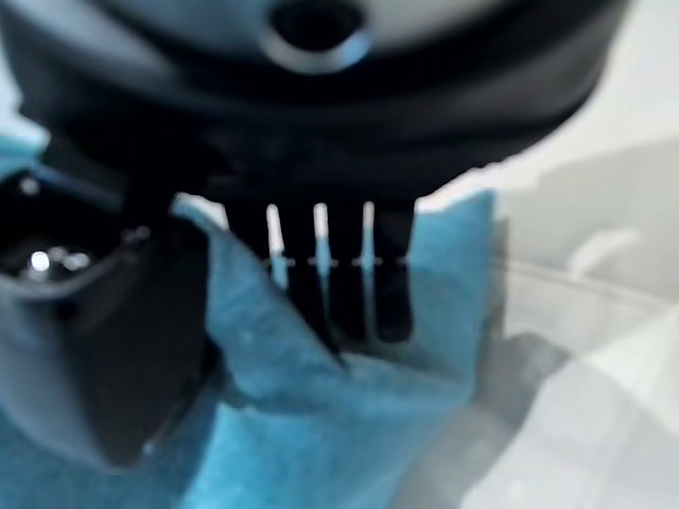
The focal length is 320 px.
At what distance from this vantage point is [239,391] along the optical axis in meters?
0.09

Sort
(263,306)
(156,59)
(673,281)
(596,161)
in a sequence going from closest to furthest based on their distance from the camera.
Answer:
(156,59)
(263,306)
(673,281)
(596,161)

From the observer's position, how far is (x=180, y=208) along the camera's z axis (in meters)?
0.07

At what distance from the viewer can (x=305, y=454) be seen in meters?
0.10

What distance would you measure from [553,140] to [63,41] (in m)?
0.26

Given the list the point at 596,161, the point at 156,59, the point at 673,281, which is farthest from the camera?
the point at 596,161

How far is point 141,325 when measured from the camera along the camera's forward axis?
6.0 cm

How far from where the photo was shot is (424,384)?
0.13m

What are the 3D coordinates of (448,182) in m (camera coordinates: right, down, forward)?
(0.026, -0.019, 0.075)

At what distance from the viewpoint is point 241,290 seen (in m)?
0.09

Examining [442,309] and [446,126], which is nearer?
[446,126]

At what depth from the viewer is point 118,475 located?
7.5cm

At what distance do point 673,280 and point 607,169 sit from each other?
0.07m

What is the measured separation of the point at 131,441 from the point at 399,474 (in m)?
0.12

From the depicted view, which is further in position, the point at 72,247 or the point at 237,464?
the point at 237,464

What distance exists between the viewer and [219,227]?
0.292 ft

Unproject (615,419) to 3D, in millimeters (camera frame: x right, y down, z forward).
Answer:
(142, 79, 163)

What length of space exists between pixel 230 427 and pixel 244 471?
0.02 meters

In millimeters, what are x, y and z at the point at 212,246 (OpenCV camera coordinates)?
(-31, -5, 78)

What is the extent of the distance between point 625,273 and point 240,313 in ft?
0.66

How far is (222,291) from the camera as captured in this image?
0.08 m

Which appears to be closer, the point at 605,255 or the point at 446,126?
the point at 446,126

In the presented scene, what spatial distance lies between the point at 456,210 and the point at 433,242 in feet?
0.10
